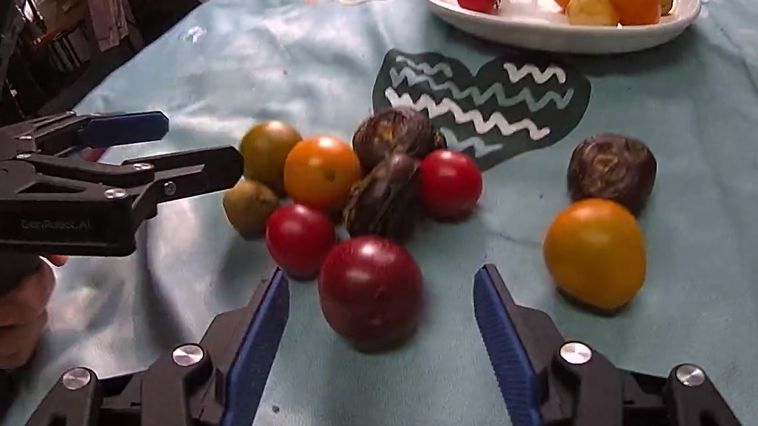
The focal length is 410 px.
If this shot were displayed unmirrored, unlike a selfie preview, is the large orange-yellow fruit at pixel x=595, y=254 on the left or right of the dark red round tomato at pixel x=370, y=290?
right

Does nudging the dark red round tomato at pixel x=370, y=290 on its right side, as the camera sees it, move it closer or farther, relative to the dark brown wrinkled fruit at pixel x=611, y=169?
farther

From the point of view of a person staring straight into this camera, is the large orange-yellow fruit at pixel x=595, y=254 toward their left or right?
left

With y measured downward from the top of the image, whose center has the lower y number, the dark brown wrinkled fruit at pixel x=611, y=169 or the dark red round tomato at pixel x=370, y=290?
the dark brown wrinkled fruit

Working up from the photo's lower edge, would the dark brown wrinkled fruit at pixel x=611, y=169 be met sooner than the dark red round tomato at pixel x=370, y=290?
no

